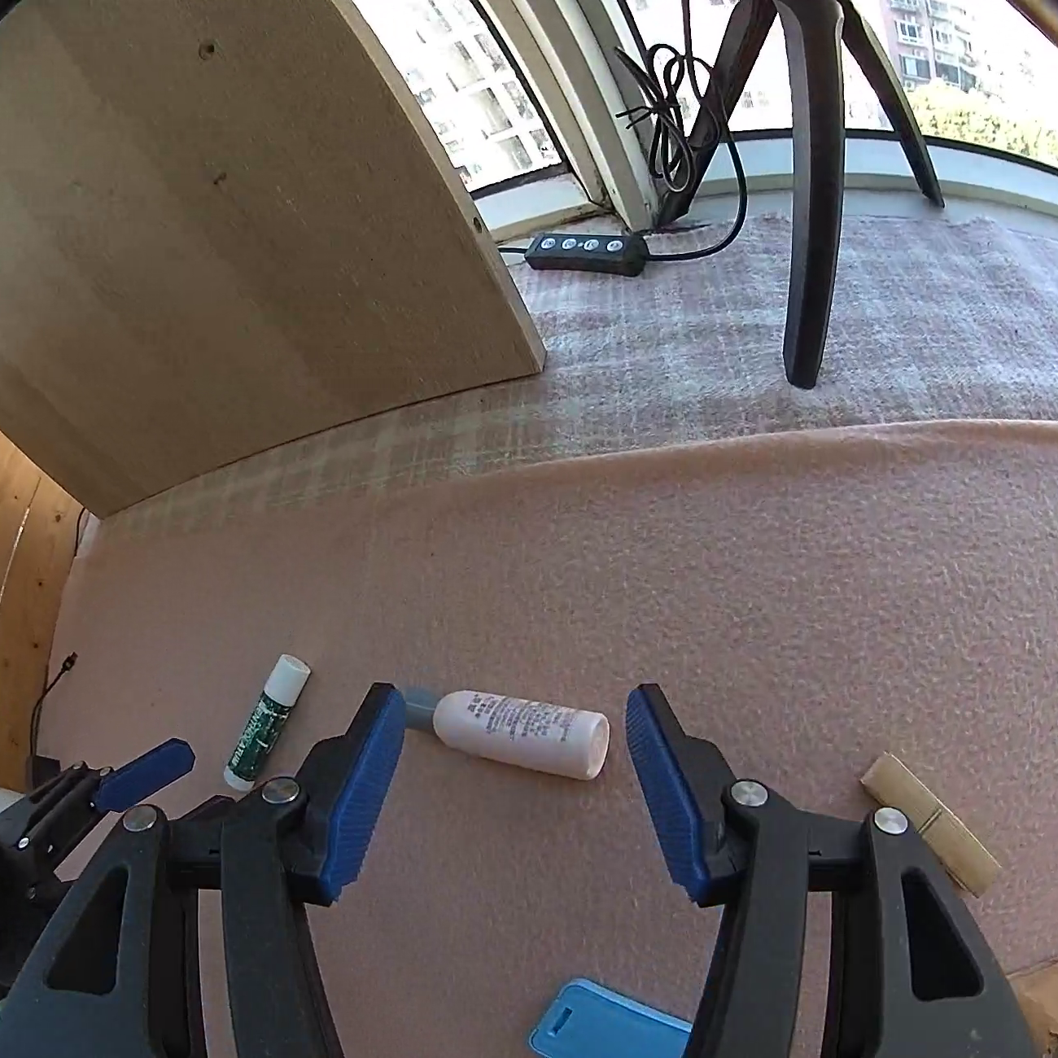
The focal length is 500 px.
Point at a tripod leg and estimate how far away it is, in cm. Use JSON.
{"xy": [812, 196], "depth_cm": 11.3}
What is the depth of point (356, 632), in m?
0.207
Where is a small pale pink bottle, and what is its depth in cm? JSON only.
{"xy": [523, 731], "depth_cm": 14.2}
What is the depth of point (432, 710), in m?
0.163
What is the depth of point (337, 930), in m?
0.159
